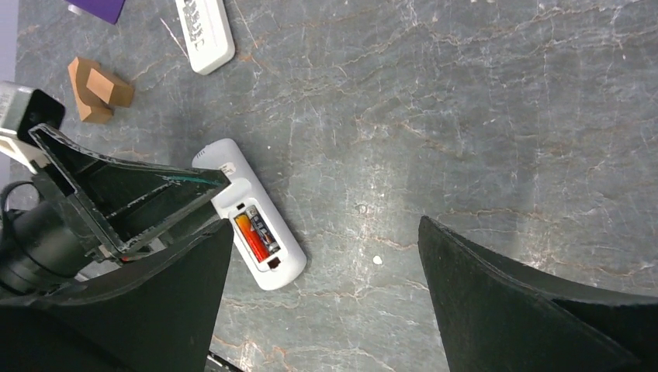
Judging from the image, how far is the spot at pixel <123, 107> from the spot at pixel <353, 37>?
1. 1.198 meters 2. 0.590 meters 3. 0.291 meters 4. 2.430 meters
3
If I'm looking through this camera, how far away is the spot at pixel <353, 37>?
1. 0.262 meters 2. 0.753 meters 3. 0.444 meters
1
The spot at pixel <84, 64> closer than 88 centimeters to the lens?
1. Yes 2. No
1
